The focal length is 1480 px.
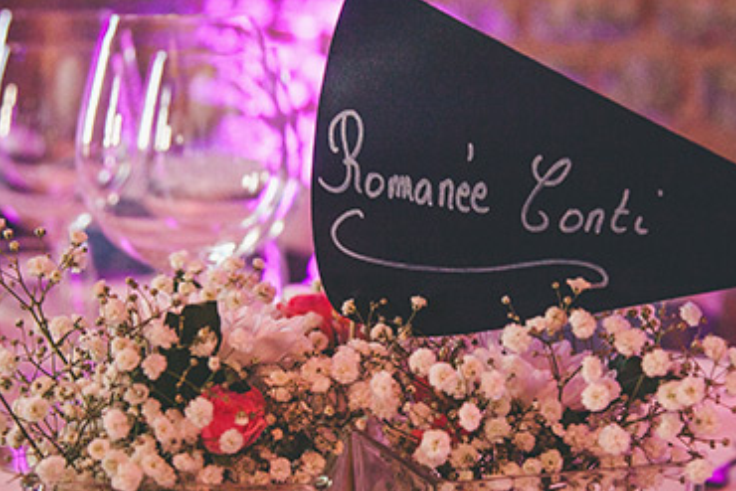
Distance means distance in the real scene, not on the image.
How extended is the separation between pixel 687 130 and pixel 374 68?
84.5 inches

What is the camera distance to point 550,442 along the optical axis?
2.24 ft

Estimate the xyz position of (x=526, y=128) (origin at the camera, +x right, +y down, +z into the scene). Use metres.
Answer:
(0.08, -0.06, 0.78)

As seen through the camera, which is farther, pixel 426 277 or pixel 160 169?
pixel 160 169

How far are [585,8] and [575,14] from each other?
1.2 inches

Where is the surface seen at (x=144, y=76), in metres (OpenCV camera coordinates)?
(-0.18, -0.14, 1.24)

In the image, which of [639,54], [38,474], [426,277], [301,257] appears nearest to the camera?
[38,474]

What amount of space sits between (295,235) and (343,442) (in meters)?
1.70

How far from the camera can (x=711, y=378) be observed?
700mm

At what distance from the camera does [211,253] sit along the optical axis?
4.02 ft

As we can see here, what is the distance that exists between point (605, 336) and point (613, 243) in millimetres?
61

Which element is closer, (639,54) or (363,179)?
(363,179)

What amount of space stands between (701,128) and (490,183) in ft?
7.08

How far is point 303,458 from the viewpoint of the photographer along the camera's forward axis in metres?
0.70

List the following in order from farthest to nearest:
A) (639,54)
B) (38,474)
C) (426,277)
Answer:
1. (639,54)
2. (426,277)
3. (38,474)

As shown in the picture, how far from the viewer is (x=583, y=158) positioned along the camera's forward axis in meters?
0.77

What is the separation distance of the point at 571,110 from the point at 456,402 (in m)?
0.17

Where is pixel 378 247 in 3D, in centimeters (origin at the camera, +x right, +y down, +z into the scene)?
(1, 0, 82)

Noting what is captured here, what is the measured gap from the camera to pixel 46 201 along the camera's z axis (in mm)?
1451

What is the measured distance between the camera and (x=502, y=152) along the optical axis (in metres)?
0.79

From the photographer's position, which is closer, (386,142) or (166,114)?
(386,142)

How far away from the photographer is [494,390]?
0.66m

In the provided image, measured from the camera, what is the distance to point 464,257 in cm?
79
